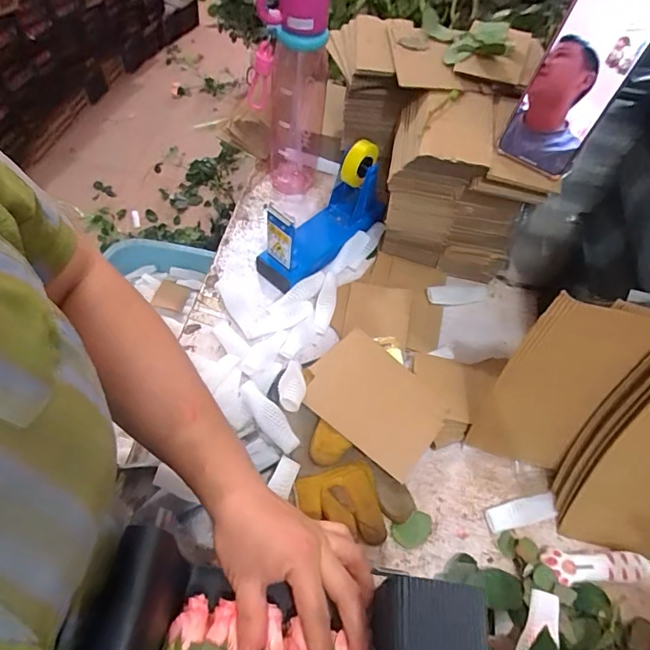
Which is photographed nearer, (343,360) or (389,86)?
(343,360)

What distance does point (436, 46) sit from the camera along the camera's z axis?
60.2 centimetres

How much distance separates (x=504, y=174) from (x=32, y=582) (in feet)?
1.717

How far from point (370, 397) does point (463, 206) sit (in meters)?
0.260

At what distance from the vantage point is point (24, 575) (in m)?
0.167

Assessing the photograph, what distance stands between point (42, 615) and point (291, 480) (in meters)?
0.288

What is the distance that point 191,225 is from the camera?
70.32 inches

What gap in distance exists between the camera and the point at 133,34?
235.9 cm

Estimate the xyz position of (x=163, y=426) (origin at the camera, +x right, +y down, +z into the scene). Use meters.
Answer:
(-0.119, 0.075, 0.331)

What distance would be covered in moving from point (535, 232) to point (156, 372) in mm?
475

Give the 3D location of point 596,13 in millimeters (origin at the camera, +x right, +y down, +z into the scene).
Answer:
(238, -274, 397)

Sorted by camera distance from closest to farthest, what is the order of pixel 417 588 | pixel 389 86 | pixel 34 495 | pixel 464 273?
pixel 34 495 → pixel 417 588 → pixel 389 86 → pixel 464 273

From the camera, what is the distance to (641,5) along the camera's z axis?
380 mm

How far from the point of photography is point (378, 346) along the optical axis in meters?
0.524

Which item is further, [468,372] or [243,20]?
[243,20]

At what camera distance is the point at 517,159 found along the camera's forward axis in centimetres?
49.3

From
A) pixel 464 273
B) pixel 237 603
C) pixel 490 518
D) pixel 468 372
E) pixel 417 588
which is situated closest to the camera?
pixel 417 588

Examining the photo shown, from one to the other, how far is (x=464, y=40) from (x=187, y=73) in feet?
7.444

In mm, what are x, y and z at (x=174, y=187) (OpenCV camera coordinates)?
(-638, -583, 1920)

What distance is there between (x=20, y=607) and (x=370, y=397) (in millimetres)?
365

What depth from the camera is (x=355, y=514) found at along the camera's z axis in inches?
17.12

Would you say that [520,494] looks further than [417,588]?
Yes

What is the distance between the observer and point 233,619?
29.9 cm
